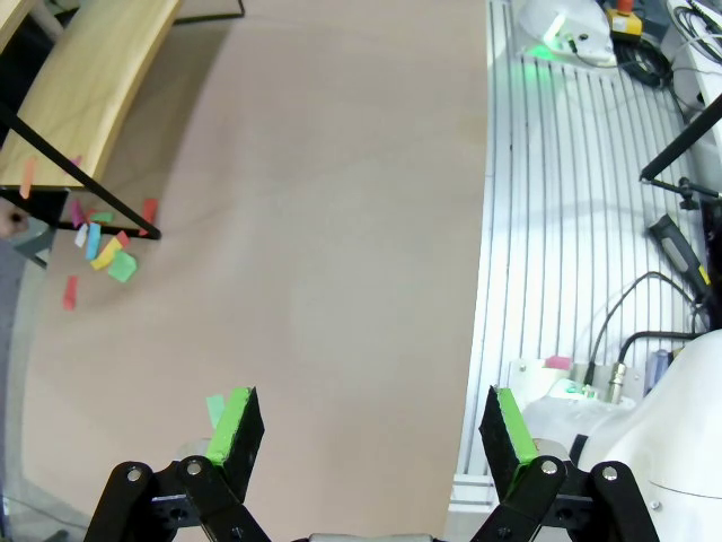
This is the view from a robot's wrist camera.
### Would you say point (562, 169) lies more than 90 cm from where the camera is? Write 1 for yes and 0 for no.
0

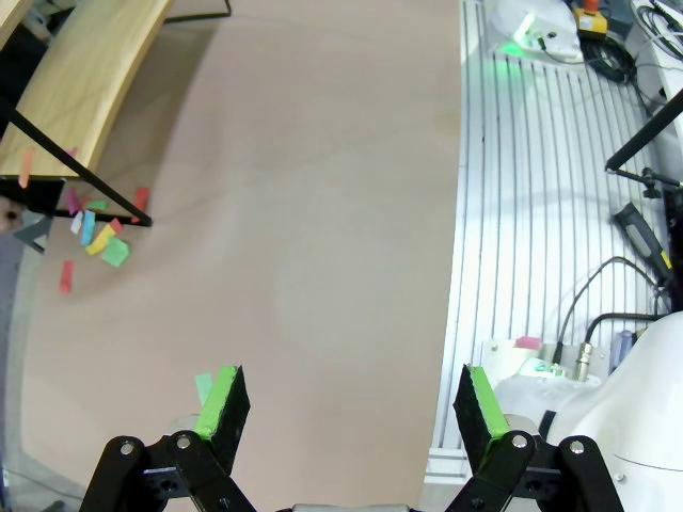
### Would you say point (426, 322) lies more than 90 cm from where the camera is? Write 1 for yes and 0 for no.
0

